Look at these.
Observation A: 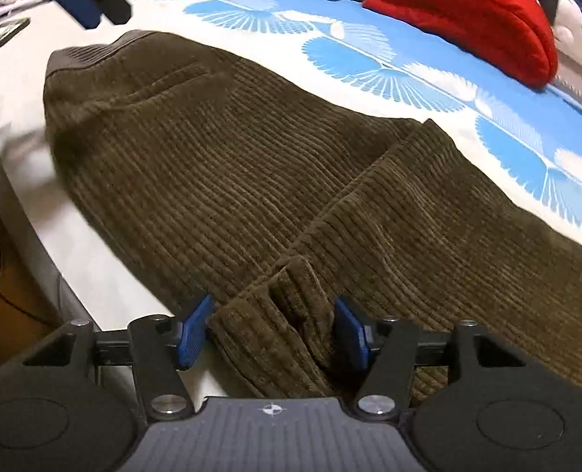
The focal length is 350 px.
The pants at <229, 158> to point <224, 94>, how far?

8.3 cm

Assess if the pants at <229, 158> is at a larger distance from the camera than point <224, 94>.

no

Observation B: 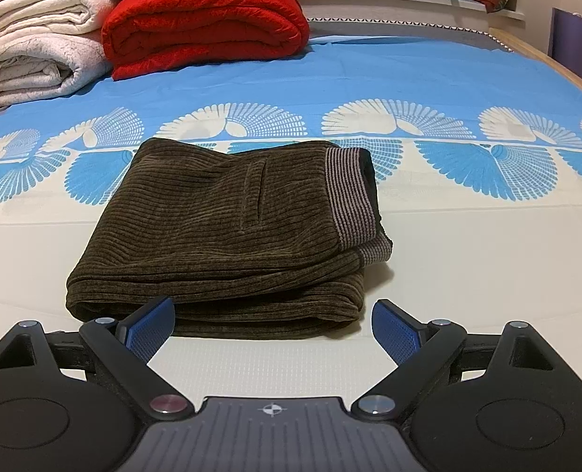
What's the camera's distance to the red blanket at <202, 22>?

77.4 cm

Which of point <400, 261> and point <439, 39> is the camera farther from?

point <439, 39>

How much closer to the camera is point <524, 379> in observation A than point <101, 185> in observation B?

44.3 cm

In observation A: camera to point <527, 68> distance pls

69.1 cm

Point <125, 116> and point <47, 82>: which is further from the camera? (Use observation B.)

point <47, 82>

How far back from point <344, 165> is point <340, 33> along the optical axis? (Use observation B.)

69.8 cm

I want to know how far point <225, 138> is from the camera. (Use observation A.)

25.1 cm

